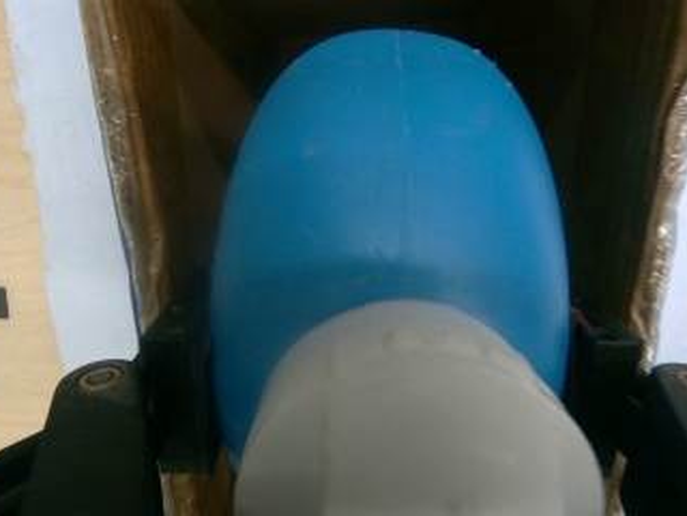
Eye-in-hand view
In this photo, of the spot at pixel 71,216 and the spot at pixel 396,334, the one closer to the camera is the spot at pixel 396,334.
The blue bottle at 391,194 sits 0.071m from the camera.
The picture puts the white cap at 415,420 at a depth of 0.052m.
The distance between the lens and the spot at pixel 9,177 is 0.263m.
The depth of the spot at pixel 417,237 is 0.070m.
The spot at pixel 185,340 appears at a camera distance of 0.071m.
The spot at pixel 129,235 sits 0.090m from the camera.
